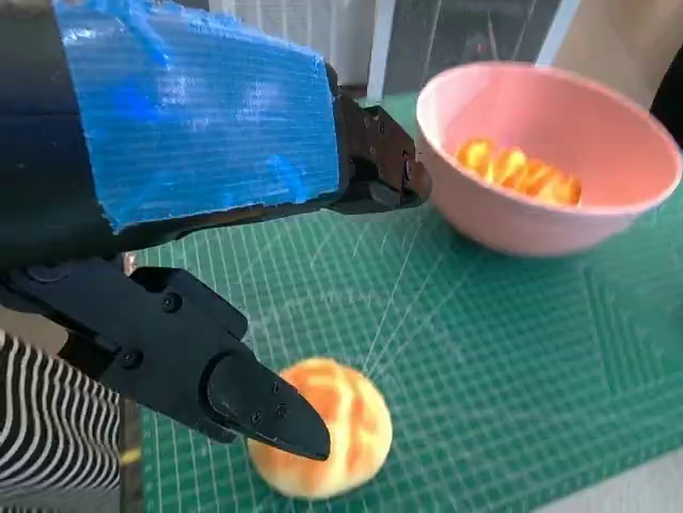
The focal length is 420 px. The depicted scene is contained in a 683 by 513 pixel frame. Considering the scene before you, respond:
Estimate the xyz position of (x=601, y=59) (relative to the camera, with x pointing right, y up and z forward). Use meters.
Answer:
(1.220, 0.933, 1.934)

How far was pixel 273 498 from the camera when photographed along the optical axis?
23.3cm

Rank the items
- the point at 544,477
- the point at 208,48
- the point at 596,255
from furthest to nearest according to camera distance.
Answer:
the point at 596,255 → the point at 544,477 → the point at 208,48

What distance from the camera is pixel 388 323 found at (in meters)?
0.310

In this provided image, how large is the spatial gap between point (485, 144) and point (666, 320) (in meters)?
0.200

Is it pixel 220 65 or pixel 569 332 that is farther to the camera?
pixel 569 332

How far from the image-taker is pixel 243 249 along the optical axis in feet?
1.136

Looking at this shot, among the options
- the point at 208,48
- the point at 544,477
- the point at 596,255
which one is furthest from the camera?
the point at 596,255

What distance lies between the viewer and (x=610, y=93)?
351 millimetres

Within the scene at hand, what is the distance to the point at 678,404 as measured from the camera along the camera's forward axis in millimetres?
281

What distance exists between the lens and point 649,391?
0.936 ft

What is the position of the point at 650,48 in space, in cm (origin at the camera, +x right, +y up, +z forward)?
(150.9, 102.3, 201.7)

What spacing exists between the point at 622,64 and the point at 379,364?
227.8 centimetres

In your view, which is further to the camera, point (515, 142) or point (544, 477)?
point (515, 142)

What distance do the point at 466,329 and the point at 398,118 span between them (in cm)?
27.9

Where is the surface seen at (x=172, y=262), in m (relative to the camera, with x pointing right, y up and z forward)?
(-0.134, -0.002, 0.334)

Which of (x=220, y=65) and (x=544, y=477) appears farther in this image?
(x=544, y=477)

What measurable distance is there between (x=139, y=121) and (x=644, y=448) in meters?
0.330

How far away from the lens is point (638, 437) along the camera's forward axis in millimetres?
265

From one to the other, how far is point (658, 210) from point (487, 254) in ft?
0.655

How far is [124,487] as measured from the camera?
23.4 cm

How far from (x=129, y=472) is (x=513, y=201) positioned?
0.922ft

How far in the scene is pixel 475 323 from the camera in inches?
12.37
